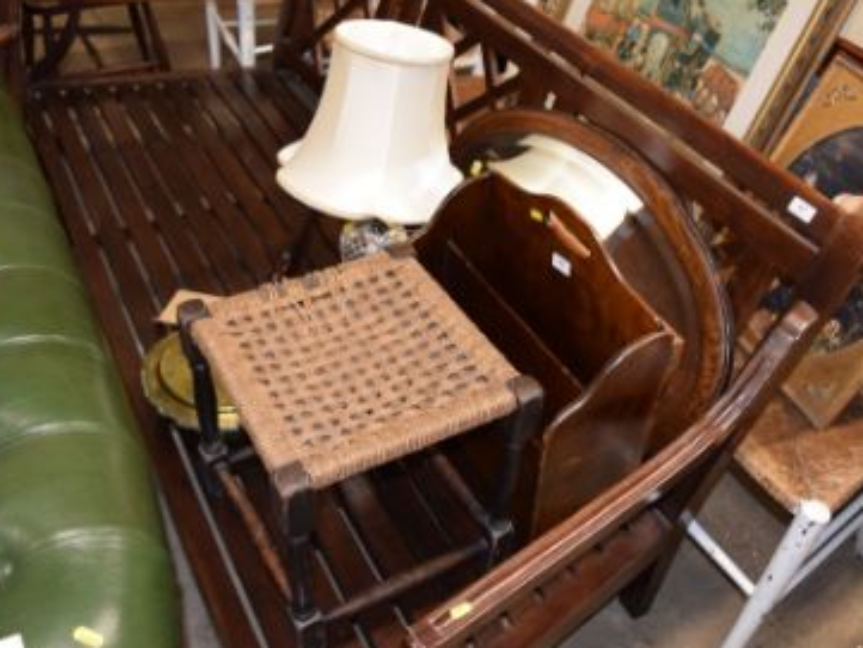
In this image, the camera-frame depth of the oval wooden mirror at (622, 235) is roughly 1463 mm.
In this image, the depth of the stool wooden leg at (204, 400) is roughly 1498 mm.
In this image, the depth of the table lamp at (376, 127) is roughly 1502 mm.
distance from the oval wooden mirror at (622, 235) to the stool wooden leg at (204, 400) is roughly 605 mm
